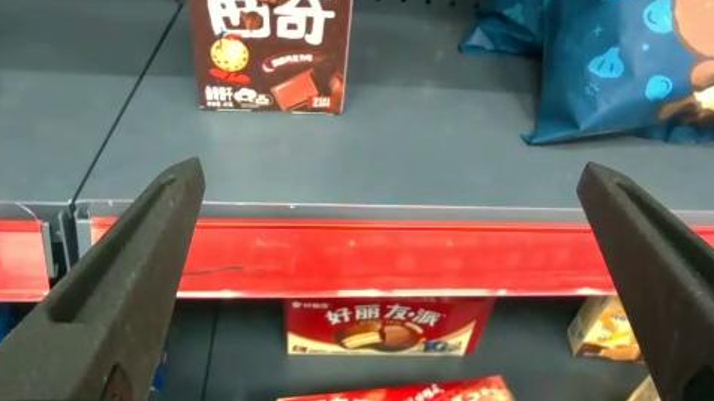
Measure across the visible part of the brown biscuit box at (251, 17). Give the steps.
Real size: about 8.9 cm
Edge pixels: (192, 17), (349, 17)
Apparent size = 349 - 192 = 157 px
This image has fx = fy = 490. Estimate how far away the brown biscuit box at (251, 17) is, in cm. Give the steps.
Distance = focal length * real size / apparent size = 490 * 8.9 / 157 = 27.8 cm
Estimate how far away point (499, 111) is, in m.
0.351
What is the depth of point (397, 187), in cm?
26.8
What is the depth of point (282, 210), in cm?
25.0
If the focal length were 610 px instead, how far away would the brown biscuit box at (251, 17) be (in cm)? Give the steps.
Distance = focal length * real size / apparent size = 610 * 8.9 / 157 = 34.6 cm
